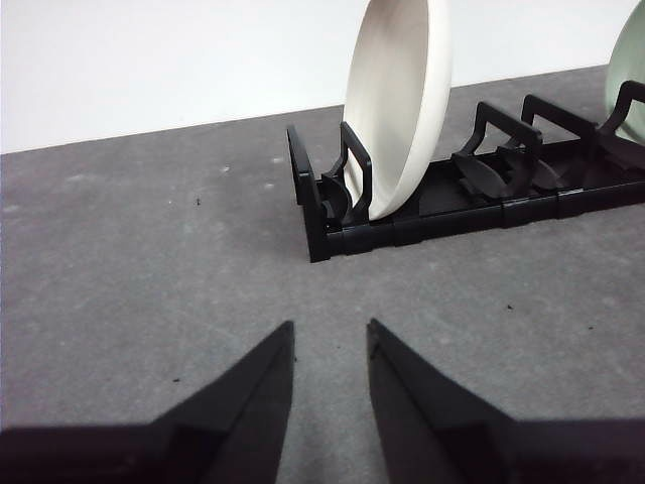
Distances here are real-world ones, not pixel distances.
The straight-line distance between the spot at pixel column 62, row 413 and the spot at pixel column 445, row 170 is 37.7 cm.
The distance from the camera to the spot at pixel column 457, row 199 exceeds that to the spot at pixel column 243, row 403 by 34.4 cm.
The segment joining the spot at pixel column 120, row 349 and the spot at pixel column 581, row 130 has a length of 38.9 cm.
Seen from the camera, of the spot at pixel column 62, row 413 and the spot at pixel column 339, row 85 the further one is the spot at pixel column 339, row 85.
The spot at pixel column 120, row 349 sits 30.4 cm from the camera.
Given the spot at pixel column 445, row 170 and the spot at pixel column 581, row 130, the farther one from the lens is the spot at pixel column 445, row 170.
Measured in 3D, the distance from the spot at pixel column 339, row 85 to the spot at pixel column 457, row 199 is 37.7 cm.
